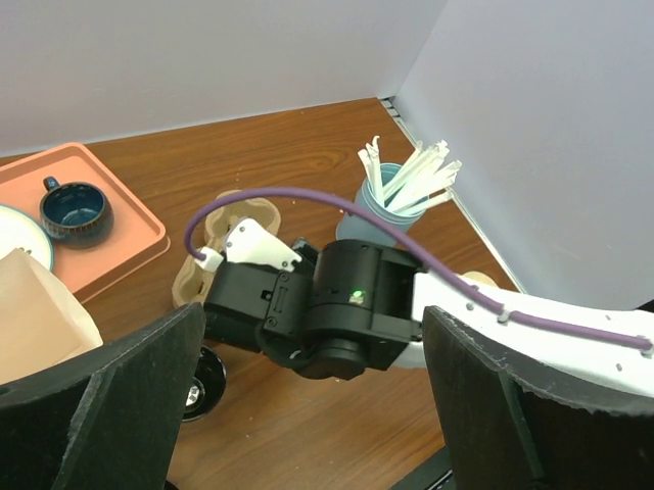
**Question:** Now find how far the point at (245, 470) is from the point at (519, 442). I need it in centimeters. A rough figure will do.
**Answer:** 53 cm

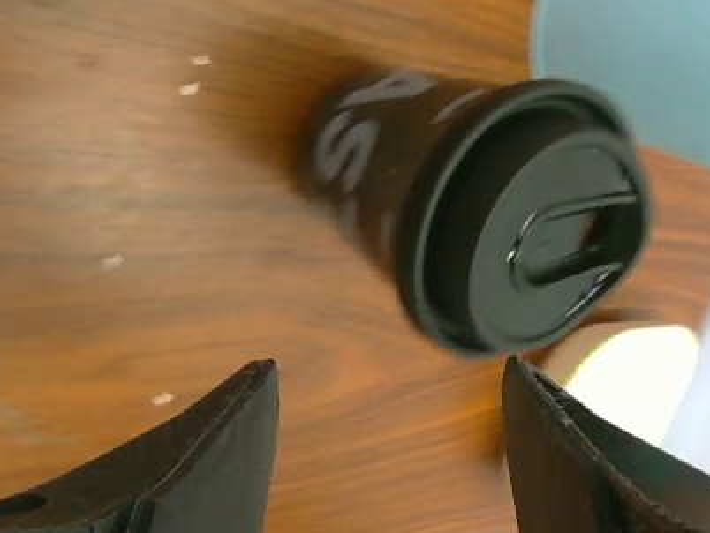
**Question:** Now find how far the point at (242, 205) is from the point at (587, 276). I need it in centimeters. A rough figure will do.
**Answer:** 13 cm

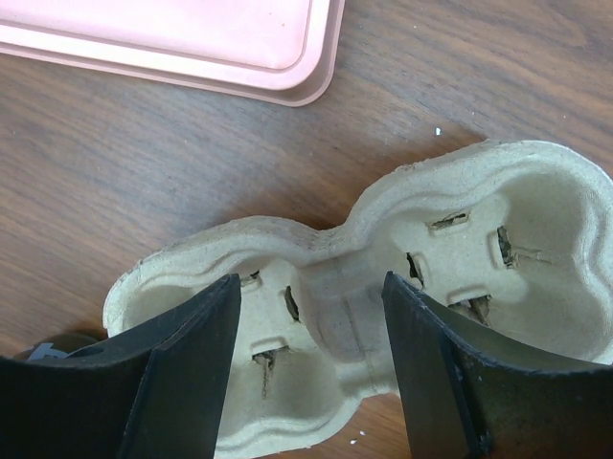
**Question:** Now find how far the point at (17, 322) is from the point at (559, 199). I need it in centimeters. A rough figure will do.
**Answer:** 32 cm

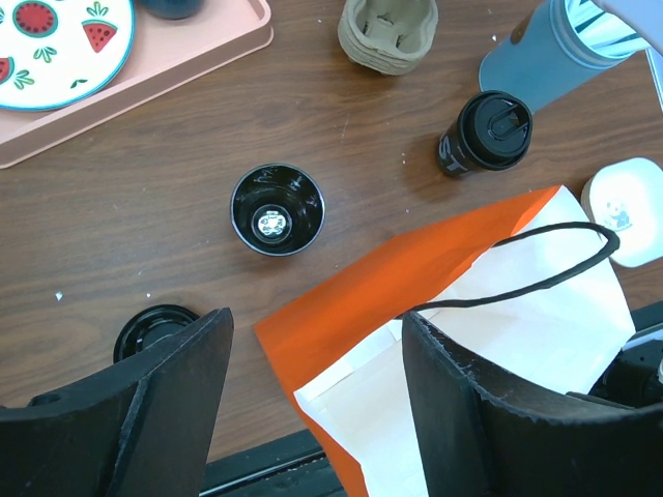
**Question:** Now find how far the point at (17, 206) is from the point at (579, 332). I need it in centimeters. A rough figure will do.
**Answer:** 53 cm

